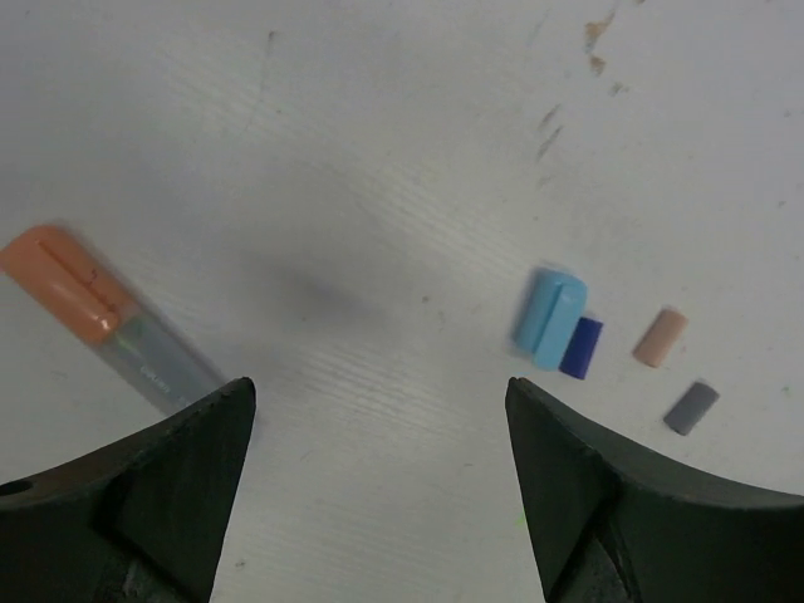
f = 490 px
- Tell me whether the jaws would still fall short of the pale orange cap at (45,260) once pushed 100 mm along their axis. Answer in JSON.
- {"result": false}
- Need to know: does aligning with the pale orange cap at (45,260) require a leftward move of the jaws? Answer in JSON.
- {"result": true}
